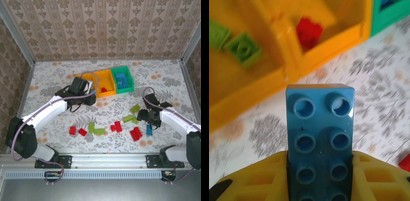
Q1. What's the z-distance of the point at (341, 136) from the camera in mm?
A1. Approx. 79 mm.

Q2. Are the camera and the blue brick seen at (319, 126) separated by more than 180 mm? True or false?
A2. False.

Q3. Tell me how far into the scene the point at (299, 185) sits, measured from the camera. [mm]
A3. Approx. 80 mm.

Q4. How do the point at (243, 178) and the point at (219, 145) compare, which is closer to the camera?
A4. The point at (243, 178).

Q5. Could you estimate how far the point at (308, 78) is from the camera in mm?
A5. Approx. 238 mm.

